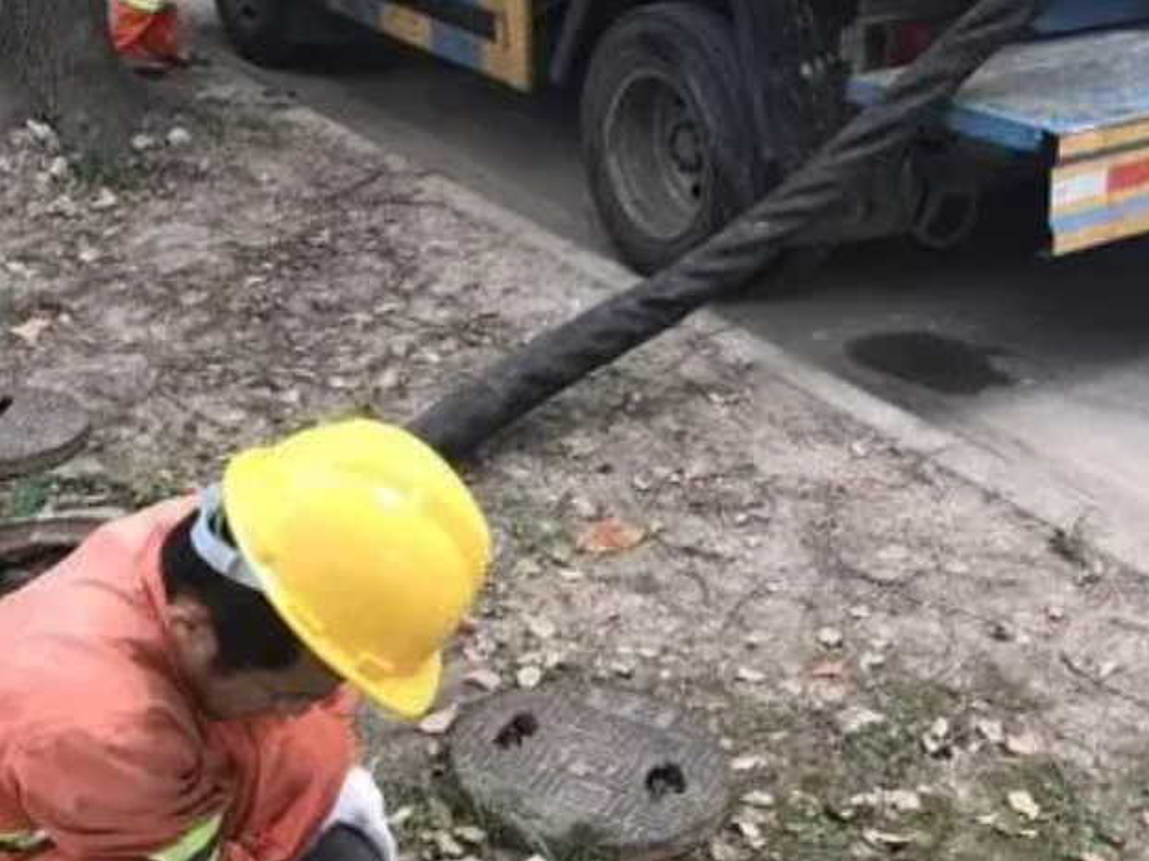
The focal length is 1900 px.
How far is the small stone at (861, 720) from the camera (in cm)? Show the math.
Endpoints: (839, 731), (884, 715)
True span ≈ 9.7 cm
Span in the image = √((884 - 839)² + (731 - 715)²) = 48 px
Depth = focal length × true span / span in the image = 1900 × 9.7 / 48 = 384.0 cm
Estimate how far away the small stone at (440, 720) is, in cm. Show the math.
Endpoints: (415, 729), (458, 703)
True span ≈ 10.4 cm
Span in the image = √((458 - 415)² + (729 - 703)²) = 50 px
Depth = focal length × true span / span in the image = 1900 × 10.4 / 50 = 395.2 cm
